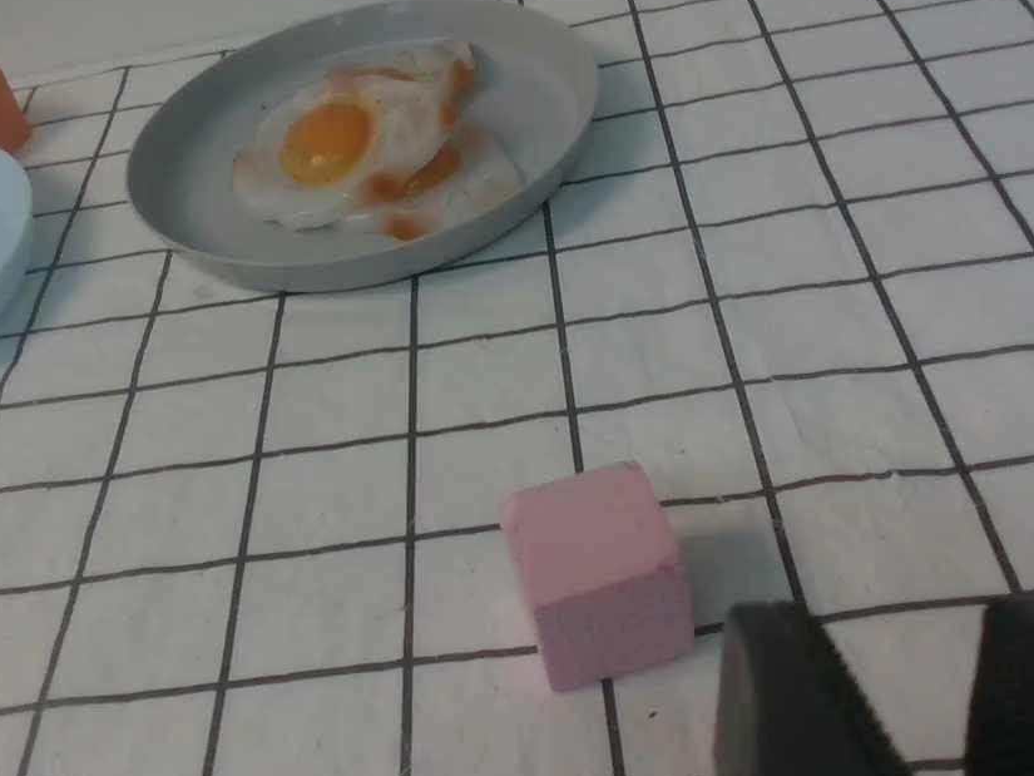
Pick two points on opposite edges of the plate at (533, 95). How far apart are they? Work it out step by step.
True size ~ 18.3 cm
Edge pixels: (142, 217), (597, 72)
Apparent size = sqrt((597 - 142)**2 + (217 - 72)**2) = 478 px
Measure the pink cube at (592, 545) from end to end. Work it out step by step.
True size ~ 4.8 cm
Edge pixels: (572, 477), (630, 671)
Apparent size = sqrt((630 - 572)**2 + (671 - 477)**2) = 202 px
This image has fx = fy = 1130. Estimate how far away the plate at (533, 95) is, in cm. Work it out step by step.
Distance = focal length * true size / apparent size = 1130 * 18.3 / 478 = 43.3 cm
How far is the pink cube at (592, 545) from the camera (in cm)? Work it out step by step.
Distance = focal length * true size / apparent size = 1130 * 4.8 / 202 = 26.9 cm
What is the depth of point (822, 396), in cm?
32.0
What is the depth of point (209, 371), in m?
0.381
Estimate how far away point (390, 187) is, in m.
0.414
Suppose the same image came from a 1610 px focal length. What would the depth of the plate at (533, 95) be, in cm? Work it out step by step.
Distance = focal length * true size / apparent size = 1610 * 18.3 / 478 = 61.6 cm
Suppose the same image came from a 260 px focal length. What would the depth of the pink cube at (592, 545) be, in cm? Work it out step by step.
Distance = focal length * true size / apparent size = 260 * 4.8 / 202 = 6.2 cm
